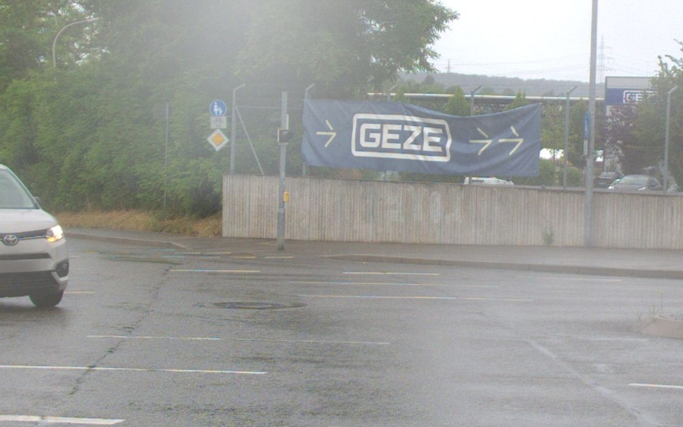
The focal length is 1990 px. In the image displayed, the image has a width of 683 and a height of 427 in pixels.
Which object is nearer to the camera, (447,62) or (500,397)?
(500,397)

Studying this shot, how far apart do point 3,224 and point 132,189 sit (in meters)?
43.0

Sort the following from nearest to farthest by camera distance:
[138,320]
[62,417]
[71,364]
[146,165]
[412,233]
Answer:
[62,417]
[71,364]
[138,320]
[412,233]
[146,165]

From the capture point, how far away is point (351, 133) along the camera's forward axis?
44663mm

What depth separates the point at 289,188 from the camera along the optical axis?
4597 centimetres

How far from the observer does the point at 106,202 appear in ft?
230

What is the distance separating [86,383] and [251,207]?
32.3 meters

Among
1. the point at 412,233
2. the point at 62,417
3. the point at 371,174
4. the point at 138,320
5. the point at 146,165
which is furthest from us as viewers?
the point at 146,165

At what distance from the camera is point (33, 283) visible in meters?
22.9

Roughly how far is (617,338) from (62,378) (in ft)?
20.1

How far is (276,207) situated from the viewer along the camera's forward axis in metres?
46.3

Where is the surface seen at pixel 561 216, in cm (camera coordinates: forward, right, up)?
(4028, 447, -7)

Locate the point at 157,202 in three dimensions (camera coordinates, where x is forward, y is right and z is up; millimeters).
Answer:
(63128, -5807, 362)

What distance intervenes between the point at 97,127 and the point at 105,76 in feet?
8.50

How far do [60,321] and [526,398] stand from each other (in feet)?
28.1

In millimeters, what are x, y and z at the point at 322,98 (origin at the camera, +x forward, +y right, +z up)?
(45327, -438, 2602)

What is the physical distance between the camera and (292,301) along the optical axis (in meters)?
24.3

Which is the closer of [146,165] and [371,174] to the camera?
[371,174]

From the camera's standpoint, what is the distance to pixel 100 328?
66.3 feet

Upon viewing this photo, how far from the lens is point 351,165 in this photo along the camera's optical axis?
44635mm

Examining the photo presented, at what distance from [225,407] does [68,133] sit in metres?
63.0

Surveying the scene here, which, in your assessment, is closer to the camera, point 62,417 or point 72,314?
point 62,417

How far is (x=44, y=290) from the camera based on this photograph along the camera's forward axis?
76.1 feet
